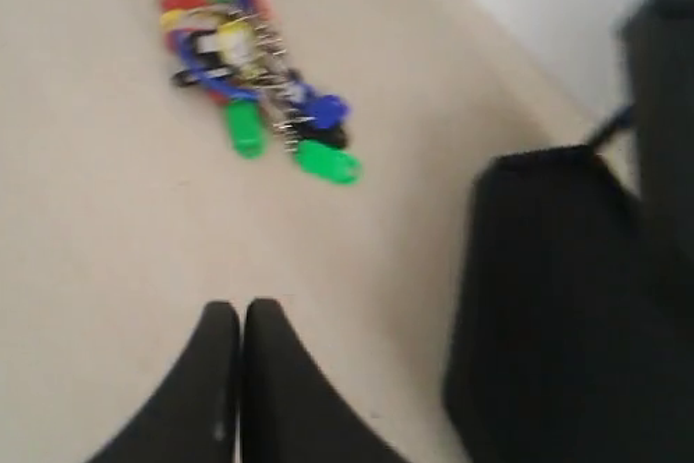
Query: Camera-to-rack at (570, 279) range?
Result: Estimated at 0.47 m.
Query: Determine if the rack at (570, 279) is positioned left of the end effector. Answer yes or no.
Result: No
